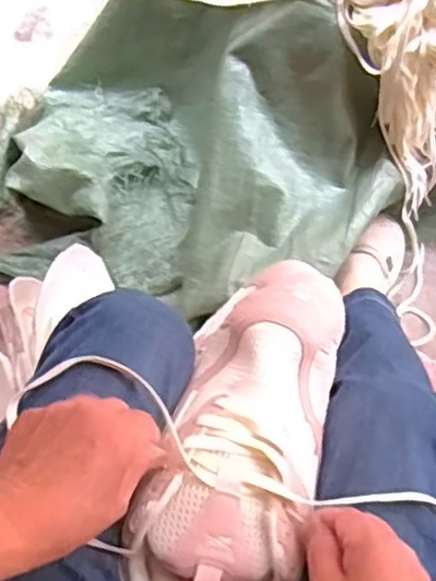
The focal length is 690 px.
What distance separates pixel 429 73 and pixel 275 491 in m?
0.533

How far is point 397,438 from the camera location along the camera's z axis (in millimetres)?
467

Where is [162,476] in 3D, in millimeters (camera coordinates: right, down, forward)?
(-35, 116, 432)

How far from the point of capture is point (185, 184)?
94.9 cm

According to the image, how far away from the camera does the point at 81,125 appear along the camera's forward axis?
0.931m

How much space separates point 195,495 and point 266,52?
569mm

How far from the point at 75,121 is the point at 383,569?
0.736 metres

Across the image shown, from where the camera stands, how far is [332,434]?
492 millimetres

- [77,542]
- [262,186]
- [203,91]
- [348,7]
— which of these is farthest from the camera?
[203,91]

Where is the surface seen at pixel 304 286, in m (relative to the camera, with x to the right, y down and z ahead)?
(0.067, -0.003, 0.528)

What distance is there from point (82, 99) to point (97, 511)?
72.6cm

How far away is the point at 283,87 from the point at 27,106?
36.8 centimetres

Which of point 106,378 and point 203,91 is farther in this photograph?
point 203,91

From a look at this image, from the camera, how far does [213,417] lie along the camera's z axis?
1.470 ft

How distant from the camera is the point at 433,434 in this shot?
0.477 m

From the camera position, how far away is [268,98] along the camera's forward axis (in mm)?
842

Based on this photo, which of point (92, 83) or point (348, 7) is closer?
point (348, 7)

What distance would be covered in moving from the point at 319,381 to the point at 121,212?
1.634ft

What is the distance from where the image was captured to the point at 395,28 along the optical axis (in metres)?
0.730

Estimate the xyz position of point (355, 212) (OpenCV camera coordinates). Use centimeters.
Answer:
(16.6, -9.4, 82.0)

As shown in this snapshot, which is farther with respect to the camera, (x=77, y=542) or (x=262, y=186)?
(x=262, y=186)

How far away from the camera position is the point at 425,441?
47.2 centimetres

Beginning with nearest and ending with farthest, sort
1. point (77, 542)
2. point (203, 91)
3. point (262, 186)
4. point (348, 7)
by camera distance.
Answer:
point (77, 542), point (348, 7), point (262, 186), point (203, 91)
